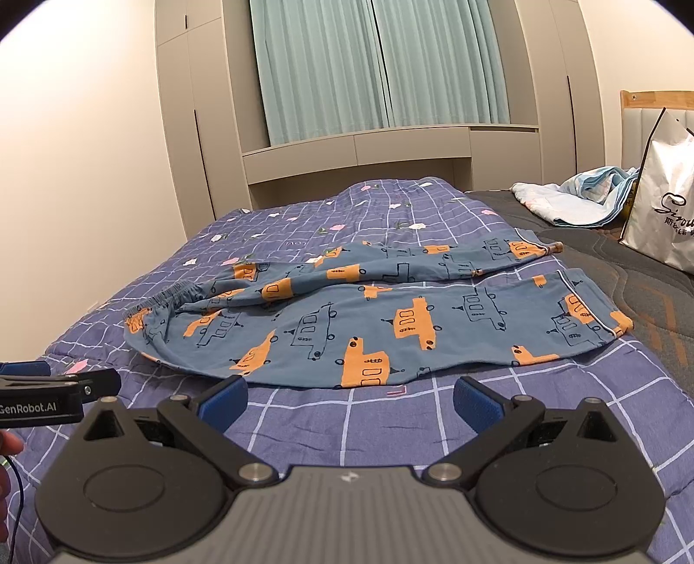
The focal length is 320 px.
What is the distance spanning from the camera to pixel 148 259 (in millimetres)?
1660

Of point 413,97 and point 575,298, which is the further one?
point 413,97

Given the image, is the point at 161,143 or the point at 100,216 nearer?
the point at 100,216

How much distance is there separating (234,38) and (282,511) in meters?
2.501

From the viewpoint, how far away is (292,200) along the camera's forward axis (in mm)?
2030

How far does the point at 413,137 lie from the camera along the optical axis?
167.0cm

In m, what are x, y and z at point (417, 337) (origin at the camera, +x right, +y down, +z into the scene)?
(0.067, 0.036, 0.318)

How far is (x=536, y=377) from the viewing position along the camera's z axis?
231mm

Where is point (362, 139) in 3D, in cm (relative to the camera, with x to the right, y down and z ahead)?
(6.8, -94.7, 170.4)

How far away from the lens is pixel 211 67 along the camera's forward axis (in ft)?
4.974

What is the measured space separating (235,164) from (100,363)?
5.801 ft

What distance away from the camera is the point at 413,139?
5.501 feet

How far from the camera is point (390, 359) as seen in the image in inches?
11.60

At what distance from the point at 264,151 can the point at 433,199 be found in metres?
1.299

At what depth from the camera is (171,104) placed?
1.628 meters

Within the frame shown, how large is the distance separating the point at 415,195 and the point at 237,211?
0.890 m

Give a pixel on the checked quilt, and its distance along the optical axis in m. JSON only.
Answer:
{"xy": [391, 433], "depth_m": 0.214}

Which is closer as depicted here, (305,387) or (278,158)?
(305,387)
